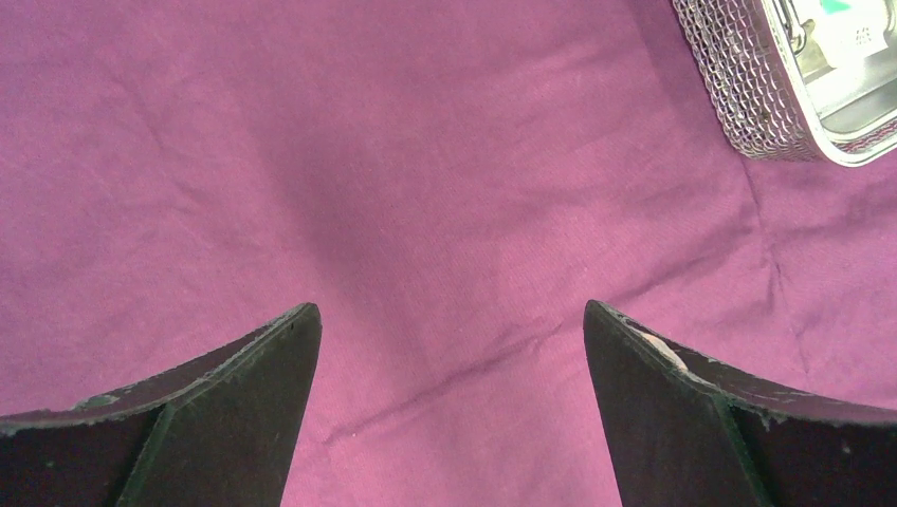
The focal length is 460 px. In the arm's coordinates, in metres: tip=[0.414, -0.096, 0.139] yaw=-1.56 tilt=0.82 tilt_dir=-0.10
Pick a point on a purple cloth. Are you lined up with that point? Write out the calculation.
Purple cloth: at (443, 166)
Where the gripper would land if lowered vertically: (426, 271)
Gap right in the image ≈ 0.011 m
Gap up in the image ≈ 0.062 m
Image right, in the arm's axes = (cos(yaw), sin(yaw)) = (cos(-1.56), sin(-1.56)) = (0.011, -1.000)
Image up, in the arm's axes = (-sin(yaw), cos(yaw)) = (1.000, 0.011)
Move = gap right × image right + gap up × image up = 0.011 × (0.011, -1.000) + 0.062 × (1.000, 0.011) = (0.062, -0.010) m
Goal = tip + move = (0.414, -0.096) + (0.062, -0.010) = (0.476, -0.106) m
Length of the move = √(0.062² + (-0.010)²) = 0.063 m
Lined up (within 0.02 m)? 0.063 ≥ 0.02, so no
